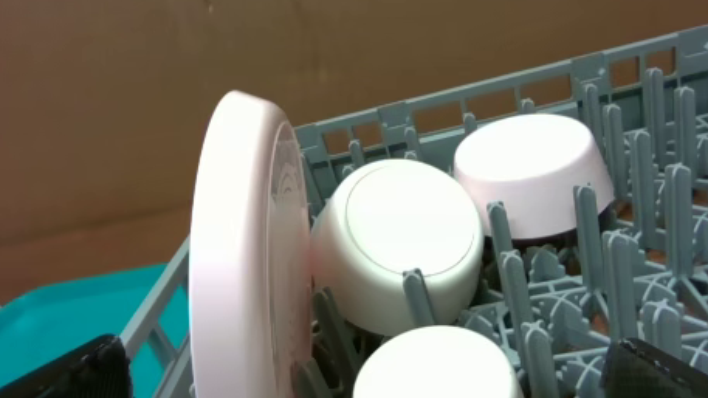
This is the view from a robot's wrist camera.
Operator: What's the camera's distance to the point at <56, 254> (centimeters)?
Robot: 70.0 cm.
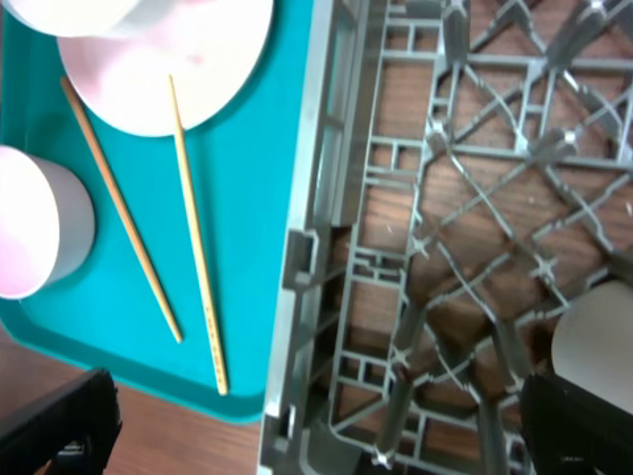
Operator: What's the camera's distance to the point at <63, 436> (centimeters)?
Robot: 7.6 cm.
